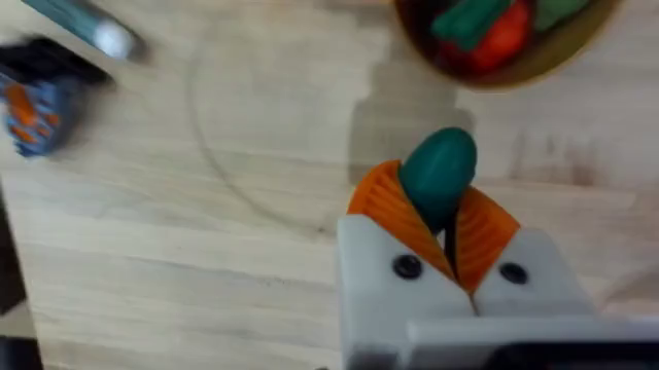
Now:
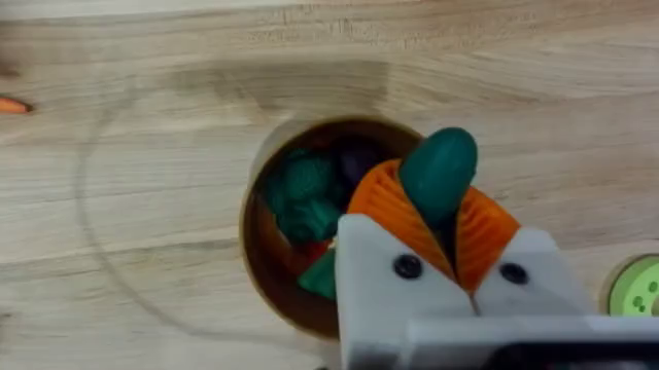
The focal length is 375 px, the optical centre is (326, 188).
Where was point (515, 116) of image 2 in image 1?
out of view
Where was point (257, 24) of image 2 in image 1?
out of view
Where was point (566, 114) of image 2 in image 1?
out of view
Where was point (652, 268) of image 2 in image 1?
out of view
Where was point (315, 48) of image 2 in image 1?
out of view
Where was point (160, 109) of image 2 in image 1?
out of view
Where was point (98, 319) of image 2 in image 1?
[256, 86]
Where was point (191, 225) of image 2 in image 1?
[337, 19]
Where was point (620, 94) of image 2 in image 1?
out of view
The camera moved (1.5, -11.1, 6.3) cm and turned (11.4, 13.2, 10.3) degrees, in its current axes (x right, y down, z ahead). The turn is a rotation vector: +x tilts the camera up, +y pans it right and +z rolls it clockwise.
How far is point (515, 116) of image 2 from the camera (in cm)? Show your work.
In image 1: out of view, so can't triangulate
Depth by eye ≈ 34.7 cm
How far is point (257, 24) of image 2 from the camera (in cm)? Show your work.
In image 1: out of view, so can't triangulate
Depth by eye ≈ 32.5 cm
